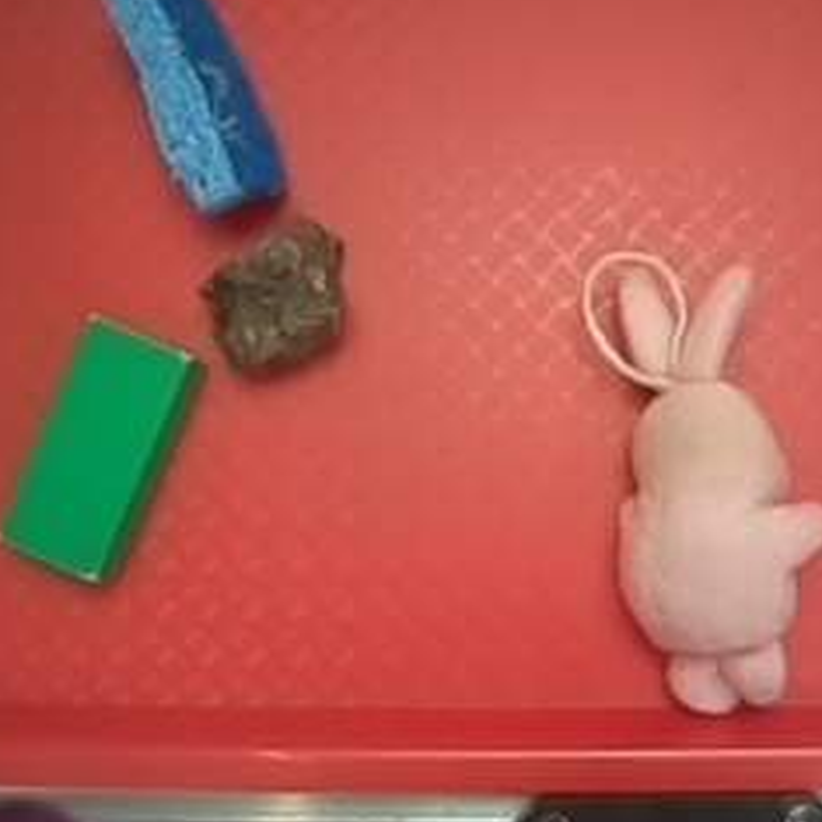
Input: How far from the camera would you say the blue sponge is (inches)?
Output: Approximately 11 inches.
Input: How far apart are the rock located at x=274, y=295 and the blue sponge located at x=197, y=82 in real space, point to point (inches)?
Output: Looks like 2 inches.
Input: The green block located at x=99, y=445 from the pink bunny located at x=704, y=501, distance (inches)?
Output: ~6 inches
